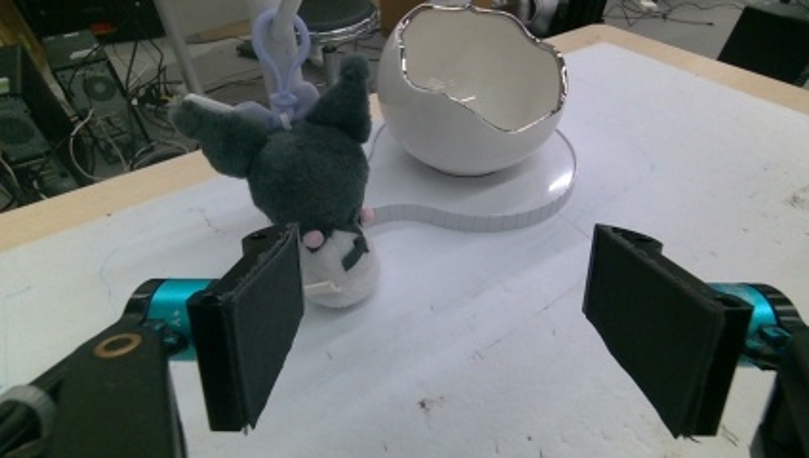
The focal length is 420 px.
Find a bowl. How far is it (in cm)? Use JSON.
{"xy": [474, 77], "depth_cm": 33.8}
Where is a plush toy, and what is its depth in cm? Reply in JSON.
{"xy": [302, 163], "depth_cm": 19.4}
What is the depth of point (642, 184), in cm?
33.1
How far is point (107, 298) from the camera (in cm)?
25.0
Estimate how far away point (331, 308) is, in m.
0.25
